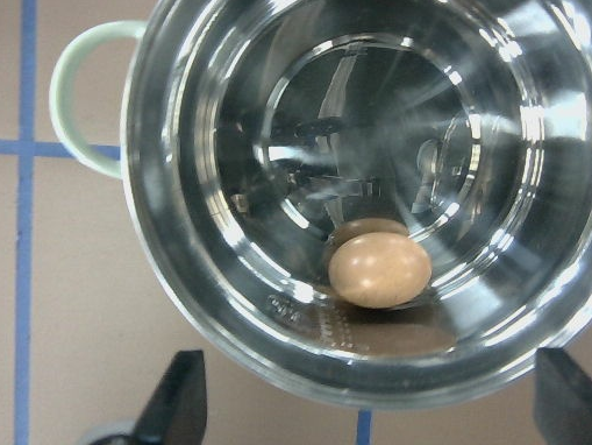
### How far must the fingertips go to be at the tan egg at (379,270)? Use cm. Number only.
14.3

